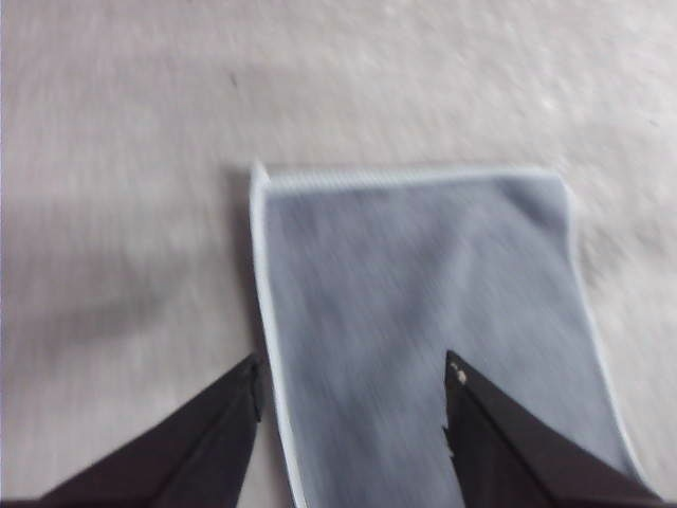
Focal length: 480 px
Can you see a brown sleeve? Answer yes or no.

No.

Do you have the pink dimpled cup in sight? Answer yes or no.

No.

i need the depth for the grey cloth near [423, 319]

26 cm.

